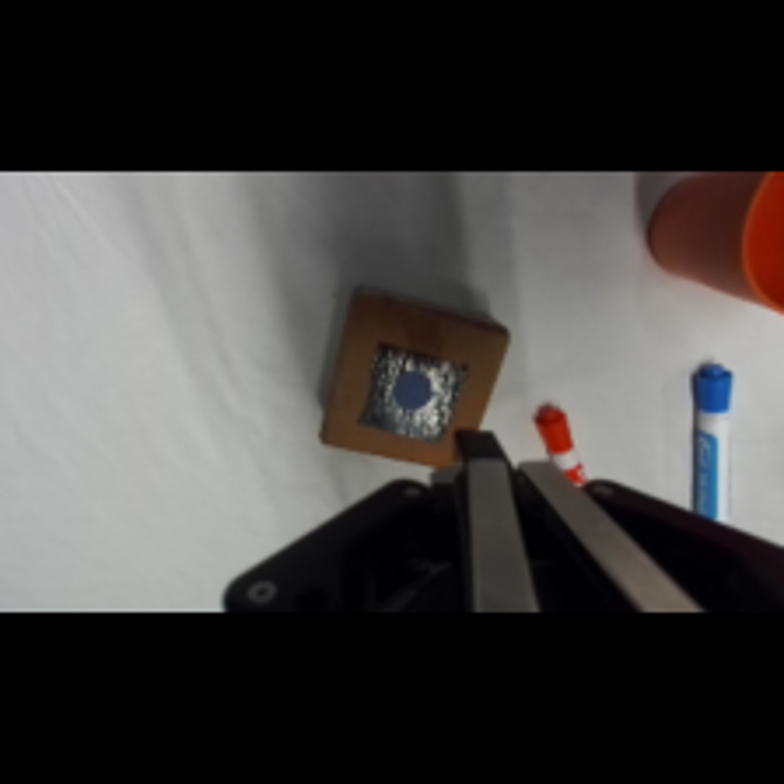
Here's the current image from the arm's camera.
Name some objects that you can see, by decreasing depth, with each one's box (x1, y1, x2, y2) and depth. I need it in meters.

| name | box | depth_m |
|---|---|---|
| red marker | [536, 406, 588, 486] | 0.274 |
| blue marker | [693, 364, 735, 525] | 0.270 |
| brown wooden block | [322, 290, 511, 469] | 0.219 |
| orange cup | [648, 172, 784, 312] | 0.186 |

